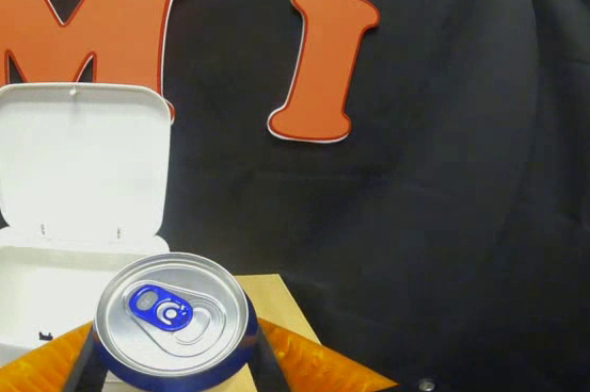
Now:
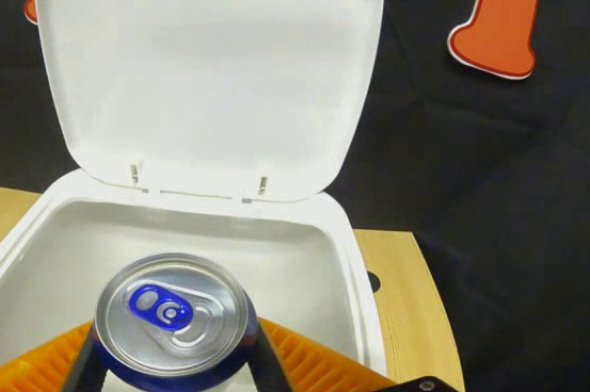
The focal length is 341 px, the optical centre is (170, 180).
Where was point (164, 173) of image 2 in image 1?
[60, 229]
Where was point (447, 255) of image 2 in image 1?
[313, 287]
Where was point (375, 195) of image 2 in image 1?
[233, 246]
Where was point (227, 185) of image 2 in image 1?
[98, 234]
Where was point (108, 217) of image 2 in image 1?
[29, 260]
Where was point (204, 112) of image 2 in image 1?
[80, 192]
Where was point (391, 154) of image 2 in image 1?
[238, 213]
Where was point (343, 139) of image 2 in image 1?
[161, 203]
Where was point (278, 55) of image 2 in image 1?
[119, 159]
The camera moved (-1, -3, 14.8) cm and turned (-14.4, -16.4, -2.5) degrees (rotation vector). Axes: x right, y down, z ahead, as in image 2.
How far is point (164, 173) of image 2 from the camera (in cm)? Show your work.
Match in image 1: (60, 229)
Lens distortion: too large to triangulate
Depth: about 22.3 cm
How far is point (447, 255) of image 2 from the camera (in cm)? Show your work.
Match in image 1: (313, 287)
Lens distortion: too large to triangulate
Depth: about 45.5 cm
